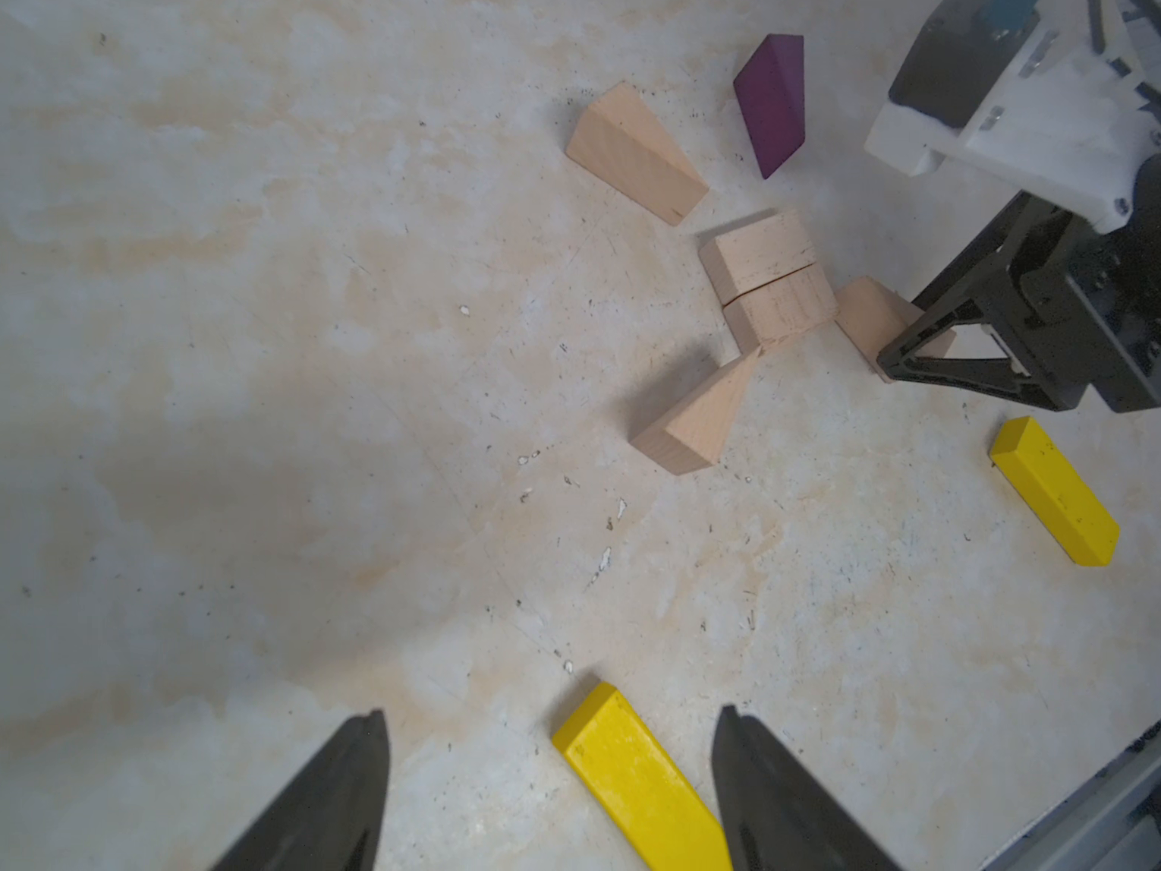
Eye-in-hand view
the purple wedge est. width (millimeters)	32
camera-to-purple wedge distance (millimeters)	262
